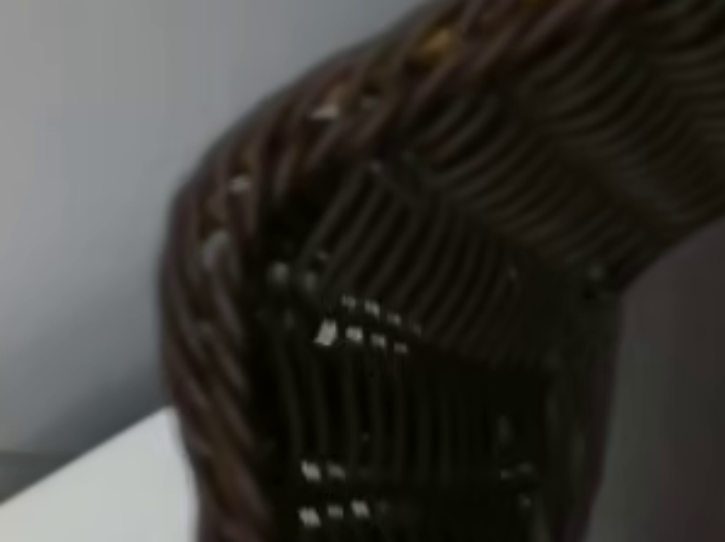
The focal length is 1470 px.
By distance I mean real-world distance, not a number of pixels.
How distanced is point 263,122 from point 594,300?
8.6 centimetres

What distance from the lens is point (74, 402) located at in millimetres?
377

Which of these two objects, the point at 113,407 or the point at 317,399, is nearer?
the point at 317,399

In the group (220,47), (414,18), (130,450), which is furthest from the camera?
(130,450)

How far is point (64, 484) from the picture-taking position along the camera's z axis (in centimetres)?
34.7

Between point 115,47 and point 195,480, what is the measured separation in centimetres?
8.4

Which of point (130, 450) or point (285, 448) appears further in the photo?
point (130, 450)

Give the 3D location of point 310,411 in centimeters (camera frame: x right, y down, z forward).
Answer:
(-0.8, 2.1, 22.1)

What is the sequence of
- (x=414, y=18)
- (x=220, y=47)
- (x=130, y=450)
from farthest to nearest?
(x=130, y=450)
(x=220, y=47)
(x=414, y=18)

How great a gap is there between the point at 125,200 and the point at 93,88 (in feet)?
0.130

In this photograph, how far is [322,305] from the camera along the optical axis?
0.229 metres

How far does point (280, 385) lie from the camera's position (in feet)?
0.720

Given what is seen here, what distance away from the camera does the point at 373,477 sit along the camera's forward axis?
0.743ft

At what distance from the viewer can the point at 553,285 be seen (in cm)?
26.5

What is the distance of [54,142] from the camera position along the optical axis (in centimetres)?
27.6

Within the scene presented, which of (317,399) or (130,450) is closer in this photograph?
(317,399)

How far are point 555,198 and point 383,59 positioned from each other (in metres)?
0.046

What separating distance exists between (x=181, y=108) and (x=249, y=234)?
0.233 feet

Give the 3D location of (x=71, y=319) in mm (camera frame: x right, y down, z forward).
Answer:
(-65, 11, 341)

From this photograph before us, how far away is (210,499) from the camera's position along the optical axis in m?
0.211

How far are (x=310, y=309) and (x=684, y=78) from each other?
2.62 inches

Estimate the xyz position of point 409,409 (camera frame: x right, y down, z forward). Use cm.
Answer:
(0.8, 2.3, 23.9)

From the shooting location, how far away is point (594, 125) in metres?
0.225
